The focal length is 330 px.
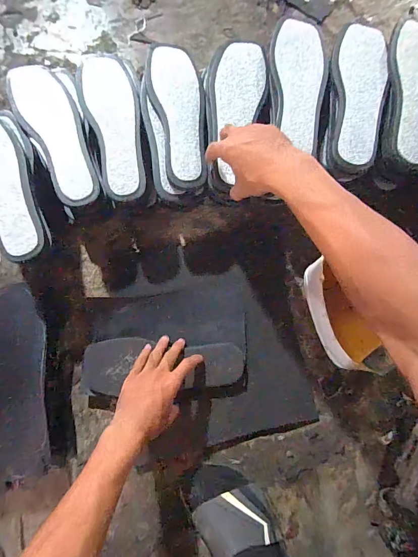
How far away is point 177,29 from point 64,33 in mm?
243

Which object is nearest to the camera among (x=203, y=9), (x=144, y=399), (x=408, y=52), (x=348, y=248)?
(x=348, y=248)

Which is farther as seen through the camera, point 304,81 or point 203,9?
point 203,9

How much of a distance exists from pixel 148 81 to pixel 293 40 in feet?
0.783

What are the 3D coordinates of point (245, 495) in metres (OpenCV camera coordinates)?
(0.056, 0.331, 0.499)

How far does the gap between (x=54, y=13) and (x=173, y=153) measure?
504 millimetres

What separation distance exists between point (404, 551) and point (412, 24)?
2.704 ft

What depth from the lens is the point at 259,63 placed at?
0.523 m

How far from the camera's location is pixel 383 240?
0.284m

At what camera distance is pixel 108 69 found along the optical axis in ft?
1.728

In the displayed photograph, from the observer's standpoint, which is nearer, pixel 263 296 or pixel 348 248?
pixel 348 248

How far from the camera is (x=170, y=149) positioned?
513mm

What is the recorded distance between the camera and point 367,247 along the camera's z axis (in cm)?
28.3

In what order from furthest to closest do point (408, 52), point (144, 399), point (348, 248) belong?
1. point (408, 52)
2. point (144, 399)
3. point (348, 248)

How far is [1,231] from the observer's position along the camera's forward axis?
46.9 cm

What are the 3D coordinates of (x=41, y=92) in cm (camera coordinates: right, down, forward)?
(-26.8, -29.8, 52.3)

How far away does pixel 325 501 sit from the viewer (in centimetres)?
53.3

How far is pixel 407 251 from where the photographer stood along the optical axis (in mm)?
274

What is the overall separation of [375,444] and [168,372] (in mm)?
364

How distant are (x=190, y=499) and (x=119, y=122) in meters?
0.589

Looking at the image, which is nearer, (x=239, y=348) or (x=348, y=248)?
(x=348, y=248)

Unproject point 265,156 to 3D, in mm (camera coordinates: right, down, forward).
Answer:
(65, -141, 378)

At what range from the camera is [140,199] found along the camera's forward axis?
512mm
